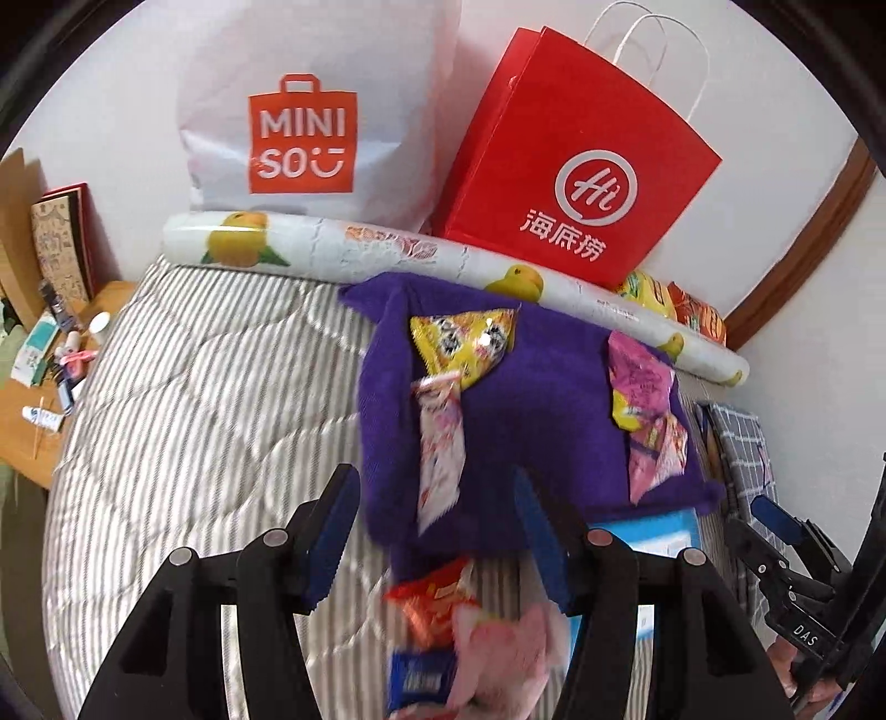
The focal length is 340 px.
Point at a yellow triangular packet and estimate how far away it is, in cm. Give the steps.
Pixel: (463, 341)
Endpoints: (462, 312), (469, 387)
Apparent span = √((469 - 462)² + (387 - 312)²) = 75 px
Physical span ≈ 6.0 cm
Depth = focal length × physical span / apparent span = 340 × 6.0 / 75 = 27.2 cm
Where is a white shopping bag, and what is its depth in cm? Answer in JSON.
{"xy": [310, 111], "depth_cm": 17.0}
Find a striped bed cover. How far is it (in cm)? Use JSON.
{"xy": [183, 421], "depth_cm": 18.3}
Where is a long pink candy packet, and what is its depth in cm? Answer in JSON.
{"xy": [441, 443], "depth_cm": 18.7}
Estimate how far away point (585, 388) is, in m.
0.319
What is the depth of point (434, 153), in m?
0.248
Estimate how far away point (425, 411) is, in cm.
20.7
